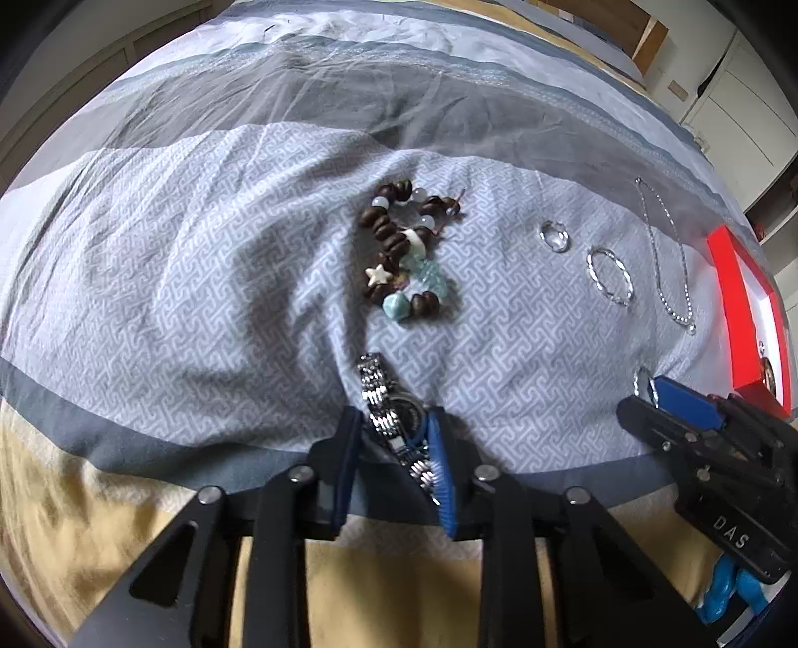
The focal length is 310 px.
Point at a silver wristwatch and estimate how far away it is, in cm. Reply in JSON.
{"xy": [397, 414], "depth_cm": 10.9}
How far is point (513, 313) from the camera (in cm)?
12.6
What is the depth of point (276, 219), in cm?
11.9
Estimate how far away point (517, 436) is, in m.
0.108
